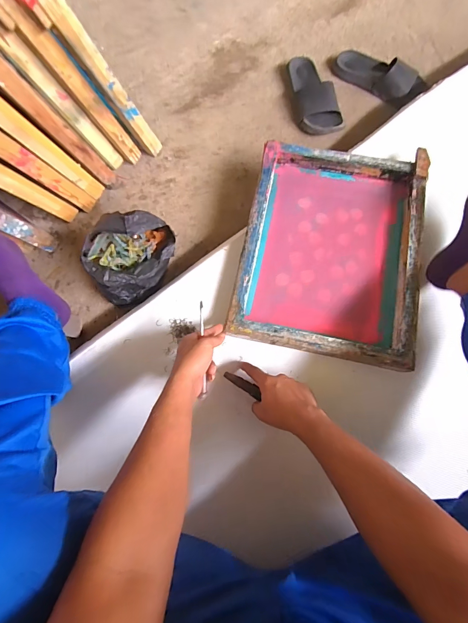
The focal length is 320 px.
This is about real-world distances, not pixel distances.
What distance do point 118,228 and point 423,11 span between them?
1159mm

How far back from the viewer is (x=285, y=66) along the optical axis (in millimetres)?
907

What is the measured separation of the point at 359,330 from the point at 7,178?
72.4 centimetres

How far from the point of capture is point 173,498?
0.36 m

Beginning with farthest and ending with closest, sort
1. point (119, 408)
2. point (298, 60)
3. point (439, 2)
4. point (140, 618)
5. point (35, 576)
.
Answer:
1. point (439, 2)
2. point (298, 60)
3. point (119, 408)
4. point (35, 576)
5. point (140, 618)

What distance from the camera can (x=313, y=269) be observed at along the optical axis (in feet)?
2.26

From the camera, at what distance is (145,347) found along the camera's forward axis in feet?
2.12

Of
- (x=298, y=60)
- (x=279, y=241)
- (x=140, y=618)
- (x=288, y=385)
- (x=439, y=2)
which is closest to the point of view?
(x=140, y=618)

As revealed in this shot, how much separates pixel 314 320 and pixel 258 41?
0.89 meters

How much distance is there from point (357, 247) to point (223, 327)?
338 millimetres

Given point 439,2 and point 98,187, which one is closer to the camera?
point 98,187

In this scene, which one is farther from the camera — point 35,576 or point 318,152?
point 318,152

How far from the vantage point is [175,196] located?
2.707 ft

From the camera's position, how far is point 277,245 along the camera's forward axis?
70.4 centimetres

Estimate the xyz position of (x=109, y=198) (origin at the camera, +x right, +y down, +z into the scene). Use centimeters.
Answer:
(-31.7, -28.8, 82.0)

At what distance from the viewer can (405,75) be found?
0.83m

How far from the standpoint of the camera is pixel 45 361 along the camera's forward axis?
51.7cm

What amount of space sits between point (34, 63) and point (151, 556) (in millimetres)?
751

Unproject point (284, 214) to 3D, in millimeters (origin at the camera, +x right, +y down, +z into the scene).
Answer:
(113, -218, 722)

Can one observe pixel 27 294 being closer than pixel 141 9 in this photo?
Yes

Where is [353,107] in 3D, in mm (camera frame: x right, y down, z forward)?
(314, -537, 850)

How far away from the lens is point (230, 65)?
93.8 cm

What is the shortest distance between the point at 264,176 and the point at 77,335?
0.54 meters
